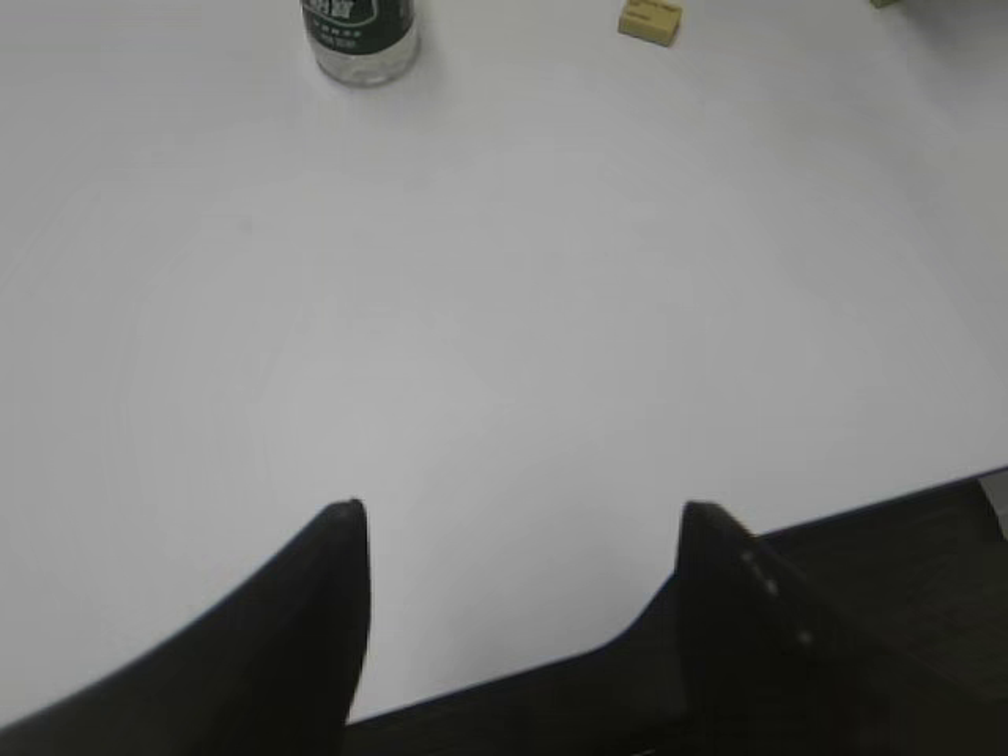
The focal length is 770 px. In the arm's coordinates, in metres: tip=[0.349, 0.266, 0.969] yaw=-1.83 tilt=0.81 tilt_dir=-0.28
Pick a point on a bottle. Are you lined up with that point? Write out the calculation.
Bottle: pixel (366, 43)
Going straight down, the gripper lands at: (496, 663)
Gap right in the picture: about -0.071 m
Gap up in the picture: about 0.292 m
Picture right, in the arm's axes = (cos(yaw), sin(yaw)) = (cos(-1.83), sin(-1.83)) = (-0.256, -0.967)
Picture up, in the arm's axes = (-sin(yaw), cos(yaw)) = (0.967, -0.256)
Move = gap right * picture right + gap up * picture up = -0.071 * (-0.256, -0.967) + 0.292 * (0.967, -0.256) = (0.301, -0.006) m
New position = tip + move = (0.349, 0.266) + (0.301, -0.006) = (0.650, 0.260) m
Length of the move = sqrt(0.301^2 + (-0.006)^2) = 0.301 m
Lined up (within 0.02 m)? 0.301 >= 0.02, so no
